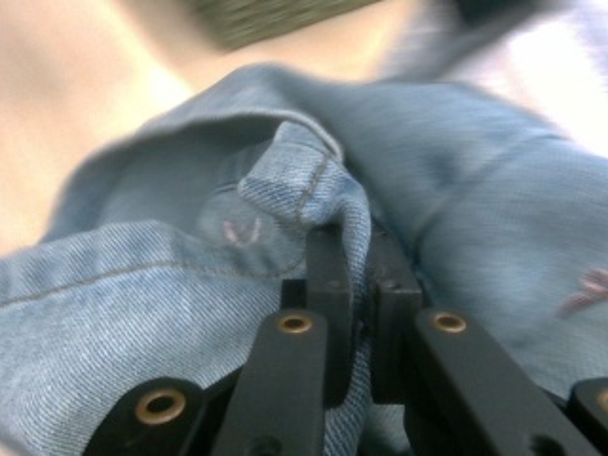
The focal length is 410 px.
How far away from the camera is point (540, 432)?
0.049 m

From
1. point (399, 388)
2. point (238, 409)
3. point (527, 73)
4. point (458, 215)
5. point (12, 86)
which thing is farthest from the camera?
point (527, 73)

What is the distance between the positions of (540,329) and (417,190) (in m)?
0.042

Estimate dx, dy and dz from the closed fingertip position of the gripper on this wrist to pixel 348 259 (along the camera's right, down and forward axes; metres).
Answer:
(0.000, 0.000, -0.022)

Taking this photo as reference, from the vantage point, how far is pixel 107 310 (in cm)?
11.1

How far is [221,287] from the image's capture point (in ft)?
0.375

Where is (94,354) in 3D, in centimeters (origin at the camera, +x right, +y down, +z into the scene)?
(-5.1, 3.1, 10.1)

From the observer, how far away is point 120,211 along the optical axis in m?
0.168

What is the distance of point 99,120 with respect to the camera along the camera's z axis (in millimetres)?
220

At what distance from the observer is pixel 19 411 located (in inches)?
3.69

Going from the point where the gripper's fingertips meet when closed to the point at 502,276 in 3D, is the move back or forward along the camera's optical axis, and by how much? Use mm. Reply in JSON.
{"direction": "back", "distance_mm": 21}

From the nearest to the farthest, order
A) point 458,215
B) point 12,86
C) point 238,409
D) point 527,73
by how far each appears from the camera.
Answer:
point 238,409, point 458,215, point 12,86, point 527,73

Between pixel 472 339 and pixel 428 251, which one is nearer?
pixel 472 339

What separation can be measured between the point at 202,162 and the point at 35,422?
9.4 cm

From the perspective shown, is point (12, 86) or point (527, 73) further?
point (527, 73)

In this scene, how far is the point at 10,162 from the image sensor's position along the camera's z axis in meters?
0.200

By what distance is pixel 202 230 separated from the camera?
142 mm

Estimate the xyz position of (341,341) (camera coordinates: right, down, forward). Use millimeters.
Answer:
(7, 21, 77)

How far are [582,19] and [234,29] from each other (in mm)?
311

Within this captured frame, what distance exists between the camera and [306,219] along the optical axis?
0.096 meters

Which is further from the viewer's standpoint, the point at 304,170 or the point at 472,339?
the point at 304,170

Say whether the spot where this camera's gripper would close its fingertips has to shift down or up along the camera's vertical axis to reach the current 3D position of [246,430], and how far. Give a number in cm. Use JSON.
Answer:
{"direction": "down", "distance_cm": 1.7}

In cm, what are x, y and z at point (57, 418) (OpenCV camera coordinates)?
(-5.4, 4.2, 9.1)

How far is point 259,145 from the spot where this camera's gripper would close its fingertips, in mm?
52

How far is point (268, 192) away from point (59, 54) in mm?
210

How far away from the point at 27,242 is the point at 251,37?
17.5 centimetres
